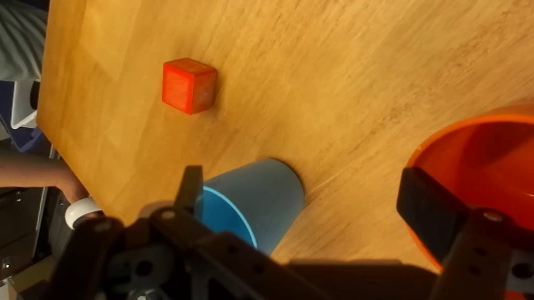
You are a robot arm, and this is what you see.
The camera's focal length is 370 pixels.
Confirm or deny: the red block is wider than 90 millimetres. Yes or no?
No.
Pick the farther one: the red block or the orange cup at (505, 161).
red block
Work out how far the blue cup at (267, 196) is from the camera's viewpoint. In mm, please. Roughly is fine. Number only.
255
